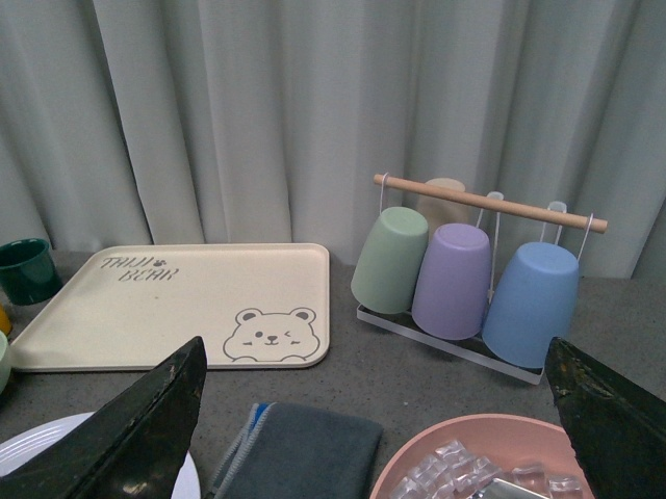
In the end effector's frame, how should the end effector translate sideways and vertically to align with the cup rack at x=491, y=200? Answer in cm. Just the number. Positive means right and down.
[17, 11]
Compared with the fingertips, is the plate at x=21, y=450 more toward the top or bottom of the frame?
bottom
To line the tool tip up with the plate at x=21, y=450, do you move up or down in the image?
down
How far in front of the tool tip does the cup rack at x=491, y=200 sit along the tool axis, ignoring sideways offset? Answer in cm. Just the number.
36
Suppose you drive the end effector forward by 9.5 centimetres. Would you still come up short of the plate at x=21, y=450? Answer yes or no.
yes
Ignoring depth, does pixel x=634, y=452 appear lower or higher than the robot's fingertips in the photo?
lower
